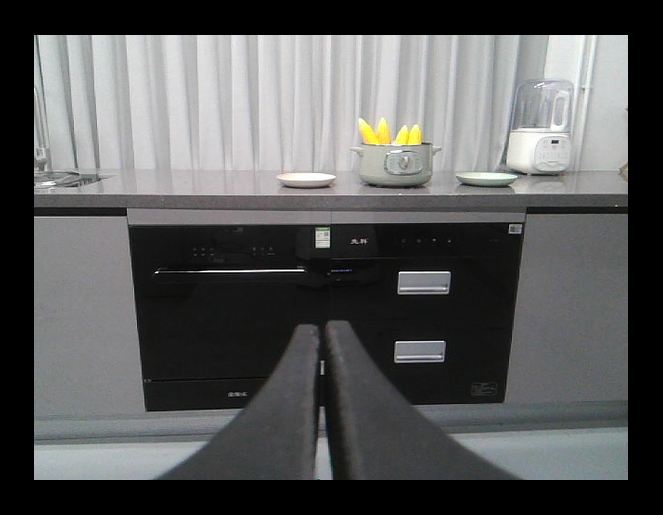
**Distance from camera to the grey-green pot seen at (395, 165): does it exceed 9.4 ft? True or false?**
false

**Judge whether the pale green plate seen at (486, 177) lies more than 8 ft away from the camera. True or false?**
false

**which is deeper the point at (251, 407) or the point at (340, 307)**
The point at (340, 307) sits farther back.

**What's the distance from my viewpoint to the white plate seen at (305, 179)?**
Its depth is about 5.0 ft.

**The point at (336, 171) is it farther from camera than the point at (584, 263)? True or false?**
true

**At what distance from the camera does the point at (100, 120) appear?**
Maybe 6.0 ft.

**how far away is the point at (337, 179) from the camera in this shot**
Roughly 5.4 ft.

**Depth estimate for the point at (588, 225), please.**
Depth: 4.6 ft.

